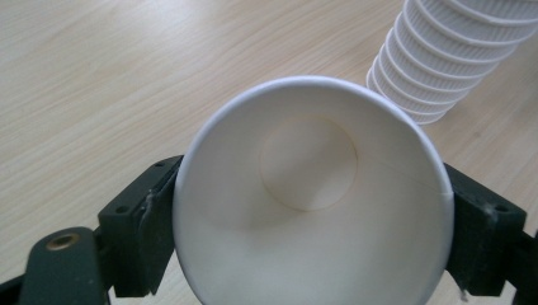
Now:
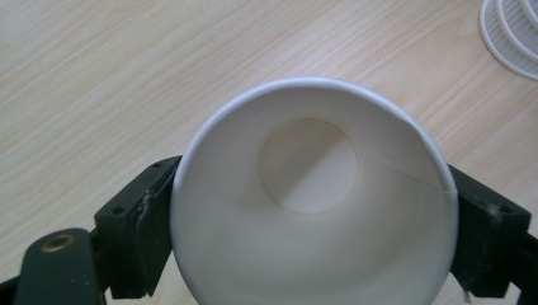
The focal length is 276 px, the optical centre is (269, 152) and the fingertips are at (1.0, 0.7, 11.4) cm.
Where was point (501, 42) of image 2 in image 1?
[390, 92]
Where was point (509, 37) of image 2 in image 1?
[394, 88]
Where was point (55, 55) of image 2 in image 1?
[37, 103]
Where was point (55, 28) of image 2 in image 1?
[41, 84]
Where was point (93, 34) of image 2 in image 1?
[74, 89]
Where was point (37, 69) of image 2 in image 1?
[19, 113]
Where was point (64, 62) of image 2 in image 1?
[44, 109]
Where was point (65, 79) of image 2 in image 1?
[43, 121]
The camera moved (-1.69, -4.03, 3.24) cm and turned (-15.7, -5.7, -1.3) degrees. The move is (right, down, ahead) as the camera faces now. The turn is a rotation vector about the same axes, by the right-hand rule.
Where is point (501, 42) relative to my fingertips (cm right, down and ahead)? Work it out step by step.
Same point in image 1: (390, 92)
Lens distortion: small
Corrected for the turn = (390, 92) rotated by (15.7, 5.7, 1.3) degrees = (443, 3)
Parallax in x = 443 − 501 = -58 px
Pixels from centre = 443 − 269 = 174 px
Depth = (focal length × move right − pixels from centre × move ahead) ÷ parallax = (276 × (-1.69) − 174 × 3.24) ÷ (-58) = (-466.44 − 563.76) ÷ (-58) = -1030.2 ÷ (-58) = 17.8 cm
Right of the camera ≈ 15.1 cm
Down from the camera ≈ -7.2 cm
Offset = (right, down, depth) − fingertips = (15.1, -7.2, 17.8) − (1.0, 0.7, 11.4) = (14.1, -7.9, 6.4) cm
Between the fingers? no
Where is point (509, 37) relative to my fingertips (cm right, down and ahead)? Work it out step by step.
Same point in image 1: (394, 88)
Lens distortion: small
Corrected for the turn = (394, 88) rotated by (15.7, 5.7, 1.3) degrees = (448, -2)
Parallax in x = 448 − 509 = -61 px
Pixels from centre = 448 − 269 = 179 px
Depth = (focal length × move right − pixels from centre × move ahead) ÷ parallax = (276 × (-1.69) − 179 × 3.24) ÷ (-61) = (-466.44 − 579.96) ÷ (-61) = -1046.4 ÷ (-61) = 17.2 cm
Right of the camera = (x − centre x) × depth ÷ focal length = (509 − 269) × 17.2 ÷ 276 = 15.0 cm
Down from the camera = (y − centre y) × depth ÷ focal length = (37 − 152) × 17.2 ÷ 276 = -7.2 cm
Offset = (right, down, depth) − fingertips = (15.0, -7.2, 17.2) − (1.0, 0.7, 11.4) = (14.0, -7.9, 5.8) cm
Between the fingers? no
